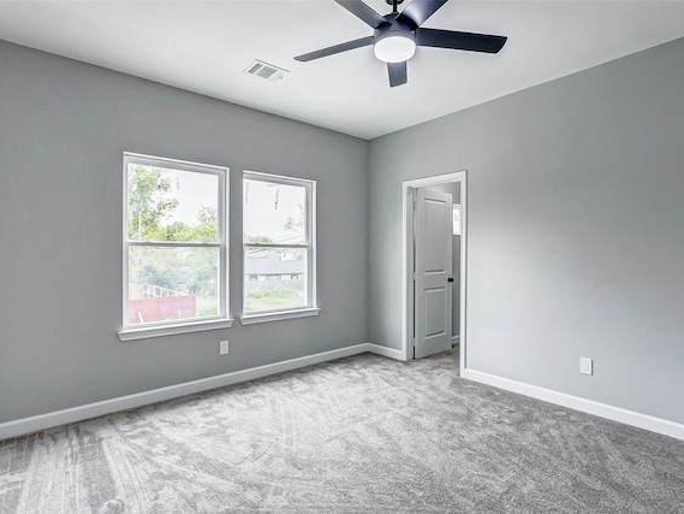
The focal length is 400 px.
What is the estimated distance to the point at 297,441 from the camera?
275cm

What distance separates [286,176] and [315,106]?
2.64 ft

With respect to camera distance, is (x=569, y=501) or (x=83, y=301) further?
(x=83, y=301)

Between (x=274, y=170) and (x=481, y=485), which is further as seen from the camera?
(x=274, y=170)

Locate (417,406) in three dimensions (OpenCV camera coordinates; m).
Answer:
(0.64, 1.26, 3.32)

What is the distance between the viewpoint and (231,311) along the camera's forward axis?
3961mm

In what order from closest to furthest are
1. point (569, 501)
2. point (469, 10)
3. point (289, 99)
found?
point (569, 501) < point (469, 10) < point (289, 99)

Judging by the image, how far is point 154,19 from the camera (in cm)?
260

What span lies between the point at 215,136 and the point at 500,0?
8.75ft

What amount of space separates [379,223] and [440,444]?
2938 millimetres

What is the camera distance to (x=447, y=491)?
2140 millimetres

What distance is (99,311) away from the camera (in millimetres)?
3232

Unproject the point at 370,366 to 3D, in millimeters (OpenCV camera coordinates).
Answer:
(332, 1239, 4490)

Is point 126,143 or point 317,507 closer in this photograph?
point 317,507

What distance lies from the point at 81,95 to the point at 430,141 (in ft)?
10.6

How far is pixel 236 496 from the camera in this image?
2.14 meters

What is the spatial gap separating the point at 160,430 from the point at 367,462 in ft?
5.09

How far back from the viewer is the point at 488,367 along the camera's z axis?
12.6 feet

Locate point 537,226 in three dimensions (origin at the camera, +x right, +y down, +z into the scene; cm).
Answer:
(175, -27, 347)

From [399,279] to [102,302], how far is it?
119 inches

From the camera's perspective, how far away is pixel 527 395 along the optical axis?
11.5 feet

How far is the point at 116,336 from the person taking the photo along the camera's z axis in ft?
10.9

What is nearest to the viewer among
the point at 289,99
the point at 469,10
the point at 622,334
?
the point at 469,10
